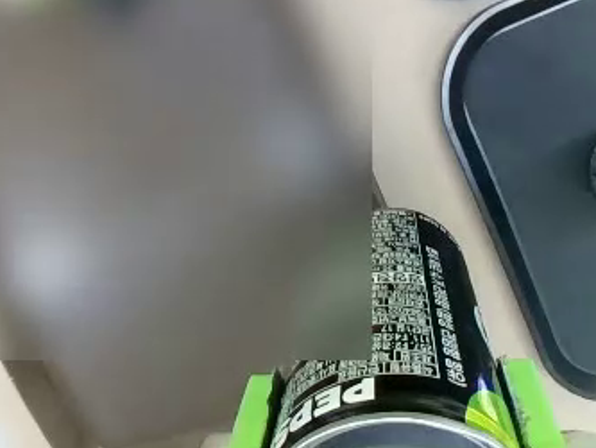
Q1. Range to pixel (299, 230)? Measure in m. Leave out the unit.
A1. 0.390

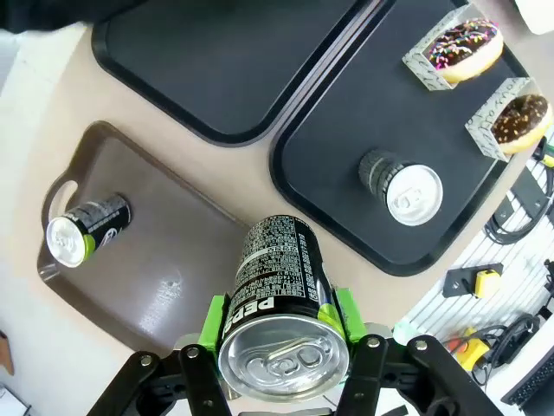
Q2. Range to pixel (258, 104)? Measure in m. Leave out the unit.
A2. 0.332

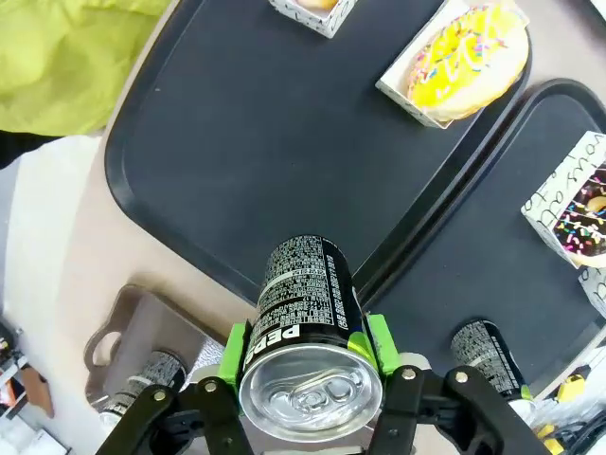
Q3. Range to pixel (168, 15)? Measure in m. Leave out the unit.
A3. 0.228

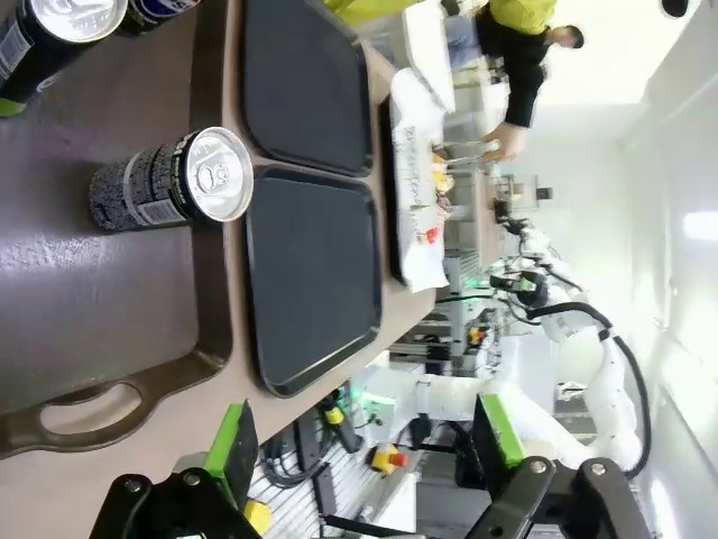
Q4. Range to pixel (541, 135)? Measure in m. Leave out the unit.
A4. 3.919

